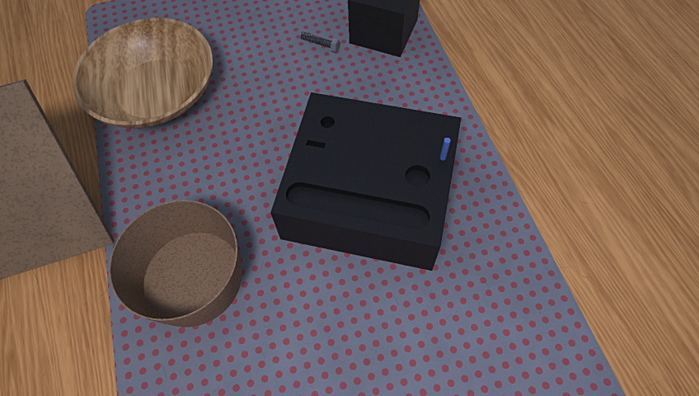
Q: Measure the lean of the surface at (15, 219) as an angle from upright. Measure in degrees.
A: 32°
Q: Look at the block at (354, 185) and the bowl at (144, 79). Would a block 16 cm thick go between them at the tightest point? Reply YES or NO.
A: NO
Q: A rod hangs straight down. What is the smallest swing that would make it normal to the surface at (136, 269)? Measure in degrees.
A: 81°
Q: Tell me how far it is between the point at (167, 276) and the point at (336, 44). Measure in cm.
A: 27 cm
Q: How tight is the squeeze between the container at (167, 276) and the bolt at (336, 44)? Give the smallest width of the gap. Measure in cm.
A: 22 cm
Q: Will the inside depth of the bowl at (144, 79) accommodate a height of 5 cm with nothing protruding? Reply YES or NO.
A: NO
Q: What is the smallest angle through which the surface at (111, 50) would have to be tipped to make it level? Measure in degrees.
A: 50°
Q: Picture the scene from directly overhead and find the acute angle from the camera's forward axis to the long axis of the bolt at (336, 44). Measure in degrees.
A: 63°
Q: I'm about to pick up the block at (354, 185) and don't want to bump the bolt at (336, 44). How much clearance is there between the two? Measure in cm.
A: 9 cm
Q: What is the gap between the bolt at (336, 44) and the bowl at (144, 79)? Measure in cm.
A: 9 cm
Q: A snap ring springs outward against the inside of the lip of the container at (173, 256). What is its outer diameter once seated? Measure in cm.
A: 9 cm
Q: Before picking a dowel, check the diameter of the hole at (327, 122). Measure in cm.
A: 1 cm
